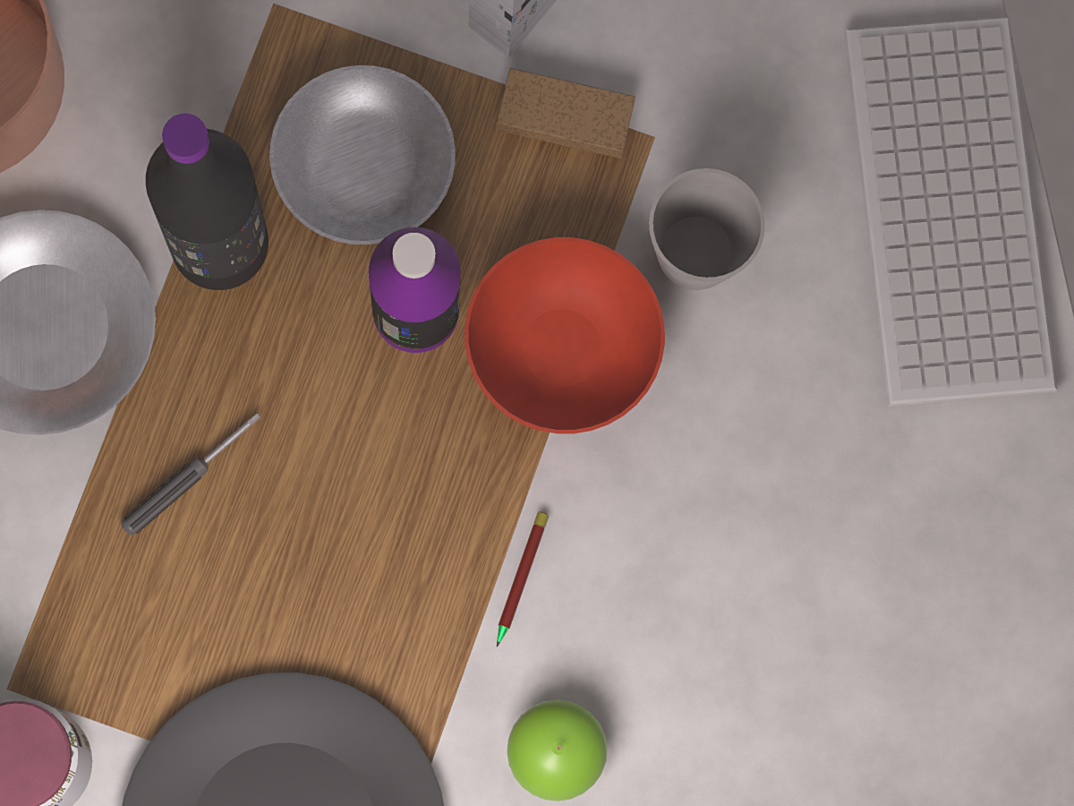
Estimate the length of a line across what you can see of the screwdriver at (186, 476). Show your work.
Actual size: about 13.3 cm
Endpoints: (125, 529), (259, 414)
Size in pixels = sqrt((259 - 125)^2 + (529 - 414)^2) = 177 px
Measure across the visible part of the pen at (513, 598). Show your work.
Actual size: about 10.7 cm
Endpoints: (497, 646), (543, 512)
Size in pixels = sqrt((543 - 497)^2 + (646 - 512)^2) = 142 px
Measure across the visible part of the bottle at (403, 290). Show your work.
Actual size: about 6.4 cm
Endpoints: (370, 290), (459, 290)
Size in pixels = 459 - 370 = 89 px
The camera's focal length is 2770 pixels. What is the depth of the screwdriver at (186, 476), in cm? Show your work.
Depth = focal length * actual size / size in pixels = 2770 * 13.3 / 177 = 208.1 cm
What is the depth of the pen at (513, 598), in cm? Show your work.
Depth = focal length * actual size / size in pixels = 2770 * 10.7 / 142 = 208.7 cm
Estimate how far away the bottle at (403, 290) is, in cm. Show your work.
Depth = focal length * actual size / size in pixels = 2770 * 6.4 / 89 = 199.2 cm
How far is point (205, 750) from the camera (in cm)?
205.8
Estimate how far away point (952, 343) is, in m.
2.128
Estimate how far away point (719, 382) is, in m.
2.133
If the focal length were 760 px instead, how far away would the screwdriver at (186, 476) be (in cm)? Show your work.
Depth = focal length * actual size / size in pixels = 760 * 13.3 / 177 = 57.1 cm
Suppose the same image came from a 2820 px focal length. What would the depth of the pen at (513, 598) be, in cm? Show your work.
Depth = focal length * actual size / size in pixels = 2820 * 10.7 / 142 = 212.5 cm
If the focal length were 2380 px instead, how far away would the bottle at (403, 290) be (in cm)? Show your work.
Depth = focal length * actual size / size in pixels = 2380 * 6.4 / 89 = 171.1 cm
